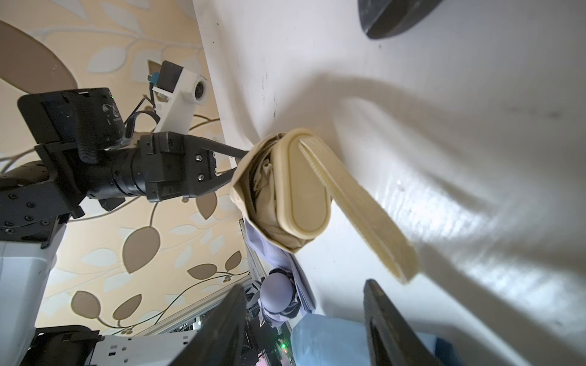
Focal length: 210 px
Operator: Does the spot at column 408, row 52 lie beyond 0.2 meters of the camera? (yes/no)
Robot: no
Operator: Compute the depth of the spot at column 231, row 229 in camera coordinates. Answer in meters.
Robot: Depth: 0.705 meters.
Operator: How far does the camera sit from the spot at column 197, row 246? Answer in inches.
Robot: I'd estimate 26.2 inches.
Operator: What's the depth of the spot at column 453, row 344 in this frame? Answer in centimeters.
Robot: Looks like 8.6 centimeters.
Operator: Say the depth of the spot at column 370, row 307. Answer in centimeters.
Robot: The camera is 8.4 centimeters from the spot at column 370, row 307.
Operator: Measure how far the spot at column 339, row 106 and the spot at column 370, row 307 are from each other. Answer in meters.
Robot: Approximately 0.085 meters.
